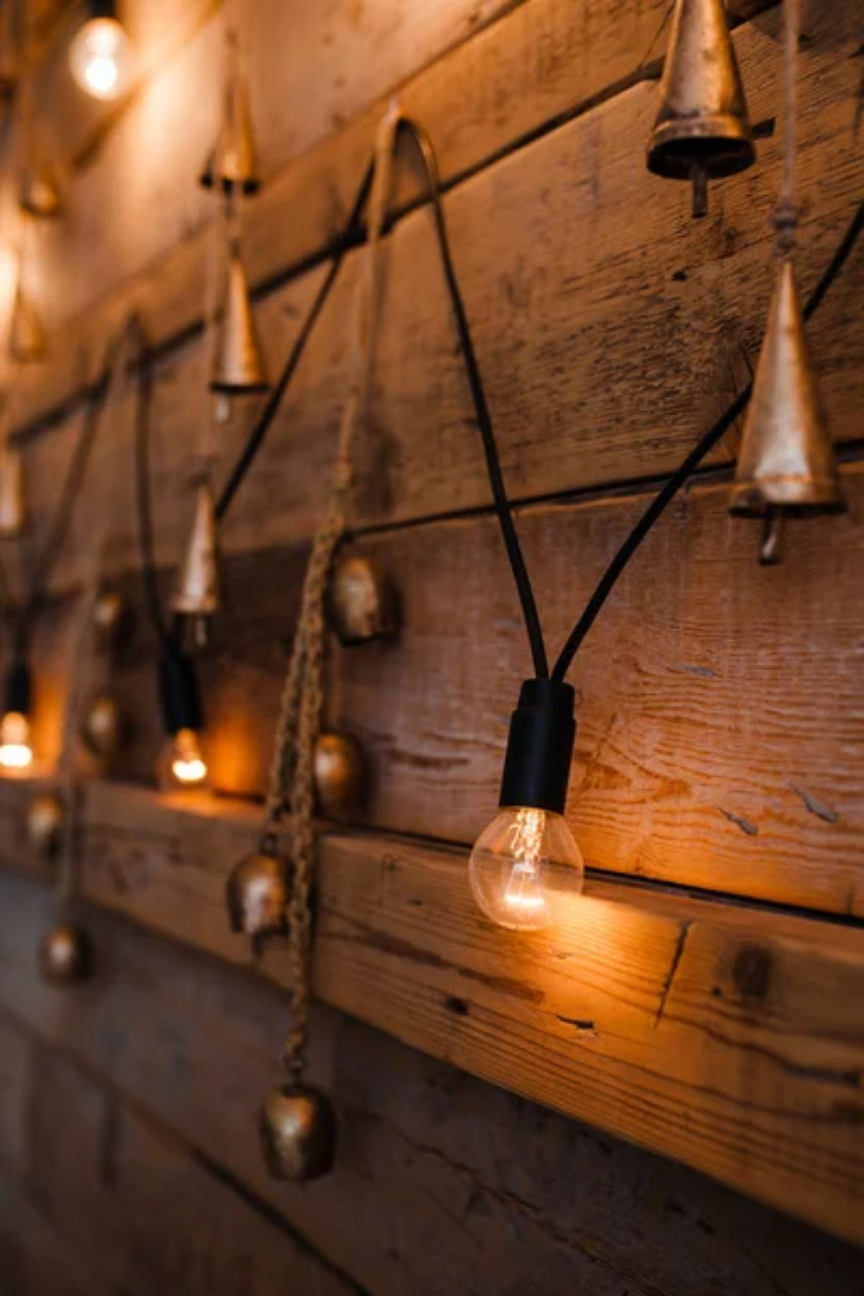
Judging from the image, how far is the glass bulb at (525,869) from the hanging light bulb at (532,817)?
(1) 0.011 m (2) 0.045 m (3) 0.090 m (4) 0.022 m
(4)
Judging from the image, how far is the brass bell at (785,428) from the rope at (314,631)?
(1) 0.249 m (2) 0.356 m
(2)
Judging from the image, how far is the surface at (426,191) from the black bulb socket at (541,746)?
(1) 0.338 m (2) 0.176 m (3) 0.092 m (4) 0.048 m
(1)
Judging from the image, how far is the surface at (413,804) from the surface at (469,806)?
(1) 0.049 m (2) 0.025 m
(1)
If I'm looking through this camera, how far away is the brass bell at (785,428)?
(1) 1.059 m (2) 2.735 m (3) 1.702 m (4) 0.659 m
(4)
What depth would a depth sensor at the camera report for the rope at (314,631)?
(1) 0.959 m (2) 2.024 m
(1)
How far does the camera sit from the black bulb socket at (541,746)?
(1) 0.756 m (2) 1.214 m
(1)
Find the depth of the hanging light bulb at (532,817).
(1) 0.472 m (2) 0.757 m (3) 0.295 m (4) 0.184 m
(2)
